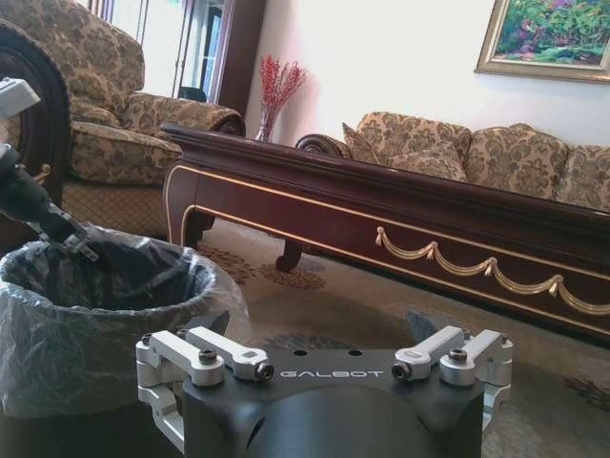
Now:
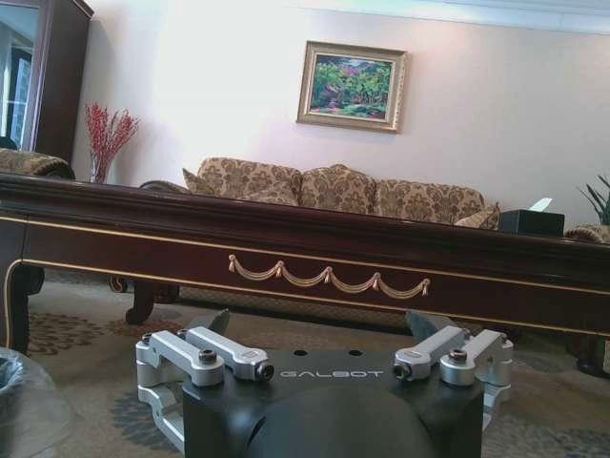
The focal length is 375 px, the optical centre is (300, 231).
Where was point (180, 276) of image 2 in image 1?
[326, 242]
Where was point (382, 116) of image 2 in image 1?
[596, 62]
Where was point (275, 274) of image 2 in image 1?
[427, 255]
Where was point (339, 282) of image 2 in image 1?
[504, 278]
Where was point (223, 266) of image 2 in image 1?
[370, 238]
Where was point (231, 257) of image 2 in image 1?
[379, 229]
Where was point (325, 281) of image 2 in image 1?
[486, 273]
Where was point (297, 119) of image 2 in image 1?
[476, 69]
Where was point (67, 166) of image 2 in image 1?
[239, 118]
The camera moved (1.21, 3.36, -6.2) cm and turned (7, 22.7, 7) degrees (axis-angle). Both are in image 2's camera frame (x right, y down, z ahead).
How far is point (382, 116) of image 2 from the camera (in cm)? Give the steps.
In image 1: (596, 62)
Lens distortion: small
Corrected for the turn = (596, 62) rotated by (-7, -22.7, -7) degrees = (383, 120)
Shift in y = 120 - 116 = 4 px, too small to triangulate
Depth by eye ≈ 292.2 cm
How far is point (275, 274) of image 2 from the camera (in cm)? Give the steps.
In image 1: (427, 255)
Lens distortion: small
Corrected for the turn = (427, 255) rotated by (-7, -22.7, -7) degrees = (279, 293)
Shift in y = 293 - 274 = 19 px
Pixels from centre = 293 - 231 = 62 px
Depth = (focal length · move down - pixels from centre · move ahead) / shift = (375 · 3.36 - 62 · (-6.2)) / 19 = (1260 - (-384.4)) / 19 = 1644.4 / 19 = 86.5 cm
